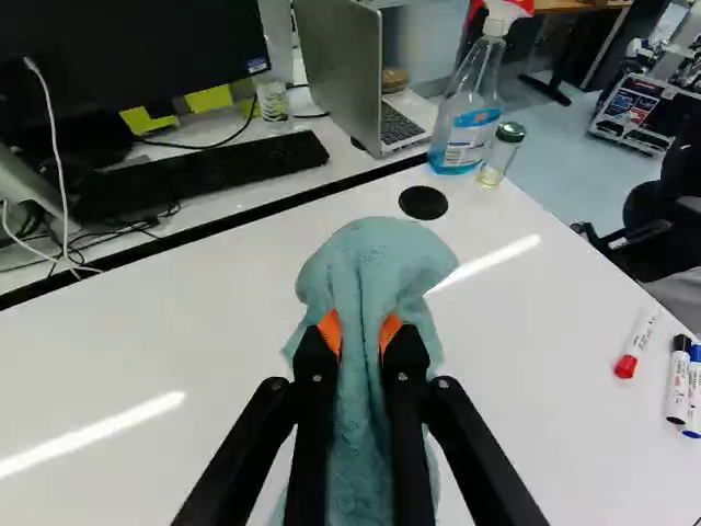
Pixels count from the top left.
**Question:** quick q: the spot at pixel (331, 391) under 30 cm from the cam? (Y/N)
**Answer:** Y

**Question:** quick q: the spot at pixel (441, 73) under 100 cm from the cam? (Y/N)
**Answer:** N

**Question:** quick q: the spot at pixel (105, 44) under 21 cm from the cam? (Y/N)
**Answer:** N

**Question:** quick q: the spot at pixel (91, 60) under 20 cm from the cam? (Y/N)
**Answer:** N

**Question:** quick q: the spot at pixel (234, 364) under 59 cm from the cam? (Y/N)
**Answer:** Y

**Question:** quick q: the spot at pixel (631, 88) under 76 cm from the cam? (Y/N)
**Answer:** N

